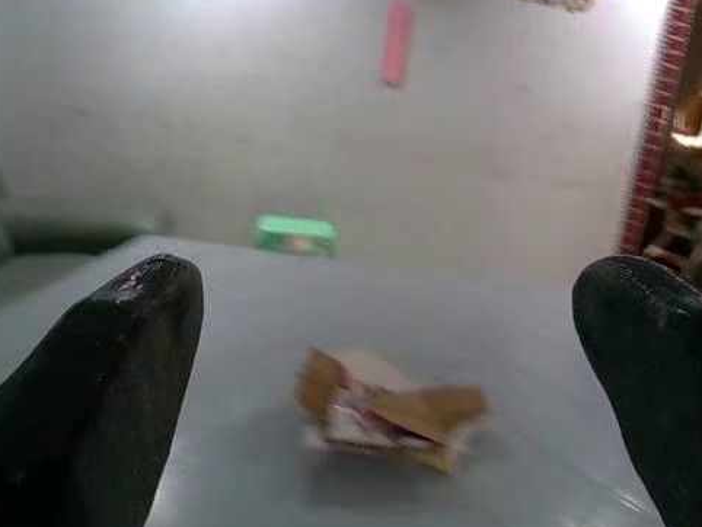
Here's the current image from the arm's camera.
Estimate how far from the lens the trash at pixel (x=386, y=412) is.
[A] 9.3 inches [B] 17.8 inches
B

The point at (x=246, y=449) is how far from the camera?
[A] 17.1 inches [B] 29.9 inches
A

Estimate the distance that separates the trash at pixel (x=386, y=412) and the point at (x=583, y=318).
[A] 27.6 inches [B] 100.8 inches [C] 14.4 inches [D] 52.7 inches
C

Which has the larger distance to the camera, the point at (x=174, y=271) or the point at (x=306, y=379)?
[A] the point at (x=306, y=379) [B] the point at (x=174, y=271)
A

